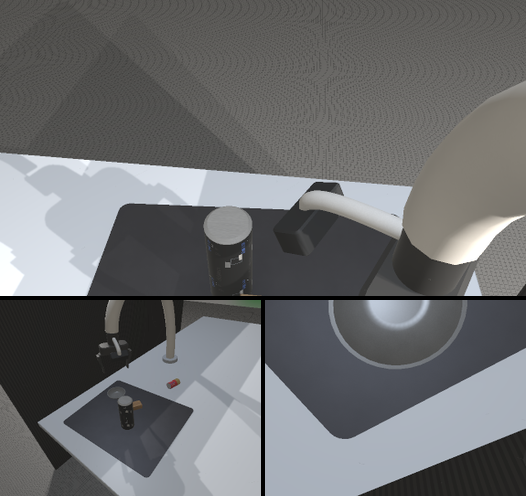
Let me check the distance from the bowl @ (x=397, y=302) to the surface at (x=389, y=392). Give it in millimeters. Approximately 76 millimeters.
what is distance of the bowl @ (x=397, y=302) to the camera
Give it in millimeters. Approximately 235 millimeters.
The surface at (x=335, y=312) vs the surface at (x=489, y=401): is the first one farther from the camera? No
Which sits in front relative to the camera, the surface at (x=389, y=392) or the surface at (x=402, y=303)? The surface at (x=402, y=303) is closest.
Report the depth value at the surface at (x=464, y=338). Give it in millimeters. Roughly 257 millimeters from the viewpoint.
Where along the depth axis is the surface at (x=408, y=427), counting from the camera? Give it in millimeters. The surface at (x=408, y=427) sits about 305 millimeters away.
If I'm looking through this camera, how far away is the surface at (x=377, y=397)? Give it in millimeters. 283 millimeters from the camera.
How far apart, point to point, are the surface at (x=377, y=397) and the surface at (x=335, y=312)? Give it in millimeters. About 86 millimeters, straight-line.
